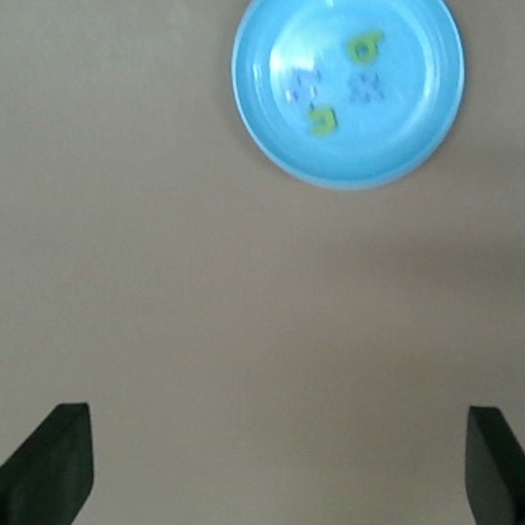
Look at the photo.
1. Give me the fingertip distance to the blue plate located at x=348, y=48.
44.4 cm
